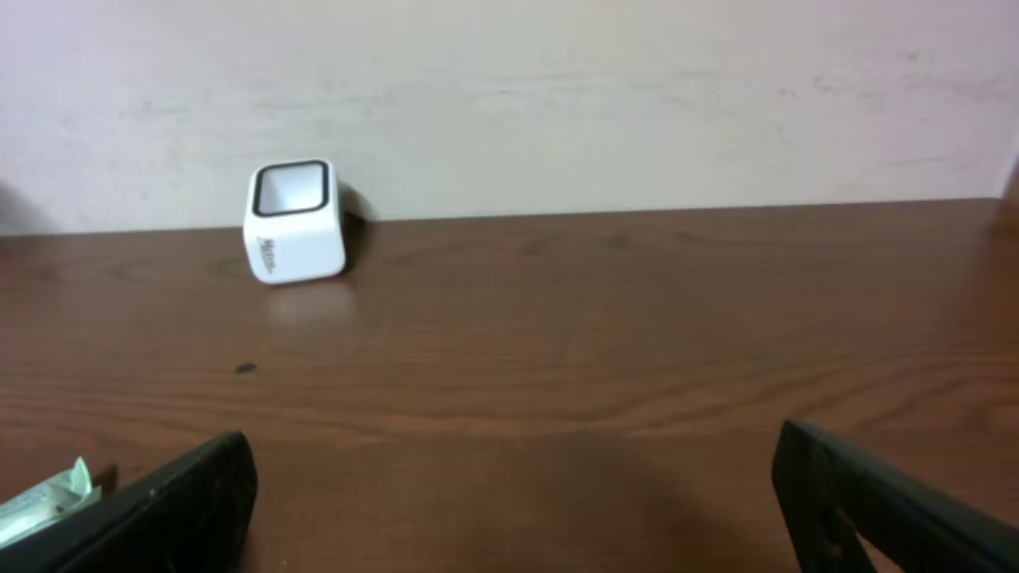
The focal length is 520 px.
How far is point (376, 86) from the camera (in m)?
0.535
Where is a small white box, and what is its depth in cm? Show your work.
Position in the image: (295, 214)
Opposite edges: (244, 227), (342, 215)
Span in pixels = √((342 - 244)² + (227 - 215)²) = 99 px
Physical span ≈ 8.8 cm
Depth = focal length · physical span / span in pixels = 520 · 8.8 / 99 = 46.2 cm
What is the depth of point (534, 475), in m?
0.293
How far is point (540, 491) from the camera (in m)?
0.283
